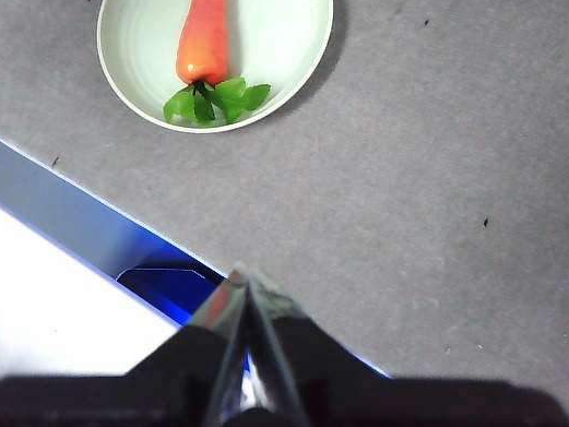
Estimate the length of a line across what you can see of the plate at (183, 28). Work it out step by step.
Physical span ≈ 19.7 cm
Endpoints: (97, 28), (330, 28)
Span in the image = 330 - 97 = 233 px
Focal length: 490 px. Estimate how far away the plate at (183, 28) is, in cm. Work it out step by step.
Depth = focal length * physical span / span in the image = 490 * 19.7 / 233 = 41.4 cm
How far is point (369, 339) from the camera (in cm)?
34.6
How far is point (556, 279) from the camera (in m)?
0.333
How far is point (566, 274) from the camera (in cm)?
33.3
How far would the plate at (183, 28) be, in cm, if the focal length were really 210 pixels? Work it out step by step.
Depth = focal length * physical span / span in the image = 210 * 19.7 / 233 = 17.8 cm
